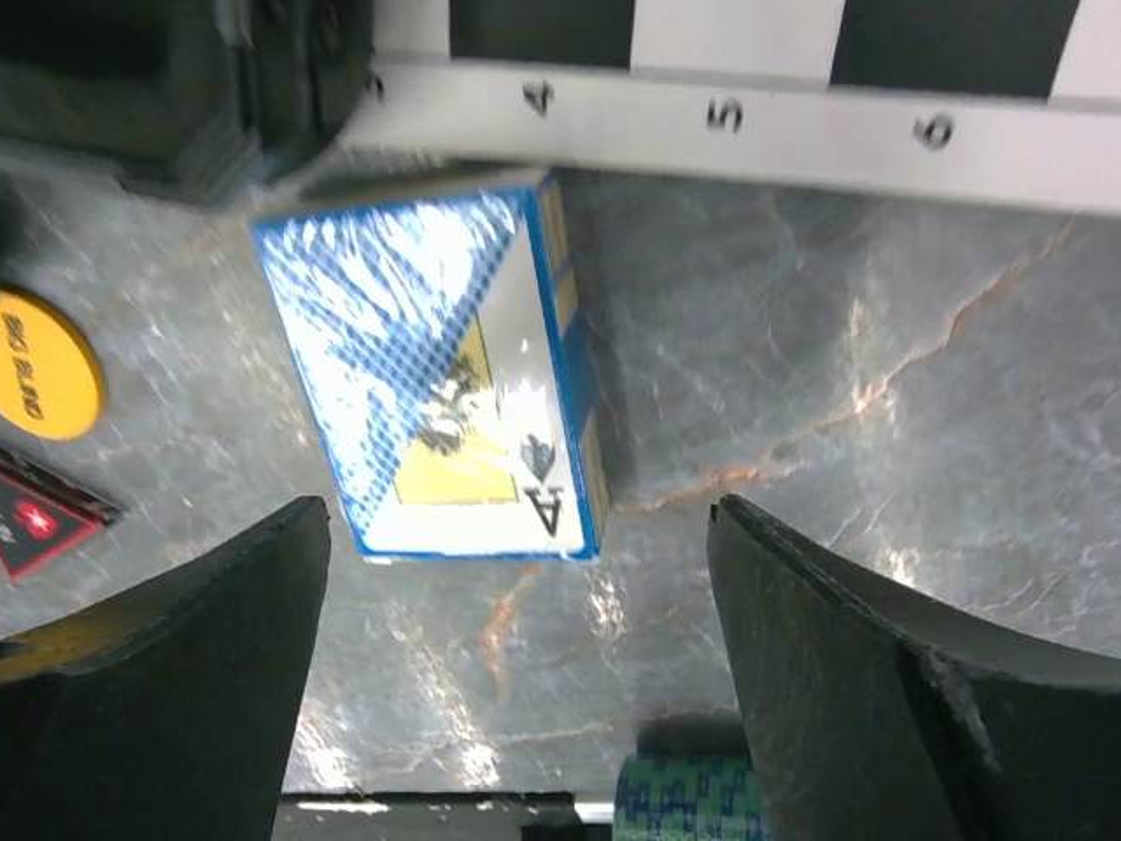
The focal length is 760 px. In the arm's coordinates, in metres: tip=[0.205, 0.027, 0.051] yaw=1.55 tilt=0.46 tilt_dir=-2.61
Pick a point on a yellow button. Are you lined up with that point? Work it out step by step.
Yellow button: pixel (30, 367)
Going straight down, the gripper lands at: (546, 447)
Offset right in the image ≈ -0.160 m
Offset up in the image ≈ -0.005 m, after correcting for the viewing angle (in raw pixels, the point is above the landing spot)
Image right, in the arm's axes = (cos(yaw), sin(yaw)) = (cos(1.55), sin(1.55)) = (0.021, 1.000)
Image up, in the arm's axes = (-sin(yaw), cos(yaw)) = (-1.000, 0.021)
Move = offset right × image right + offset up × image up = -0.160 × (0.021, 1.000) + (-0.005) × (-1.000, 0.021) = (0.002, -0.160) m
Target = tip + move = (0.205, 0.027) + (0.002, -0.160) = (0.207, -0.133) m
Distance to move = √(0.002² + (-0.160)²) = 0.160 m
Lined up (within 0.02 m)? 0.160 ≥ 0.02, so no
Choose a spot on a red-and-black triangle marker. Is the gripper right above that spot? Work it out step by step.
Red-and-black triangle marker: pixel (35, 515)
Going straight down, the gripper lands at: (546, 447)
Offset right in the image ≈ -0.175 m
Offset up in the image ≈ -0.060 m
Image right, in the arm's axes = (cos(yaw), sin(yaw)) = (cos(1.55), sin(1.55)) = (0.021, 1.000)
Image up, in the arm's axes = (-sin(yaw), cos(yaw)) = (-1.000, 0.021)
Move = offset right × image right + offset up × image up = -0.175 × (0.021, 1.000) + (-0.060) × (-1.000, 0.021) = (0.056, -0.176) m
Target = tip + move = (0.205, 0.027) + (0.056, -0.176) = (0.261, -0.149) m
Distance to move = √(0.056² + (-0.176)²) = 0.185 m
Lined up (within 0.02 m)? 0.185 ≥ 0.02, so no
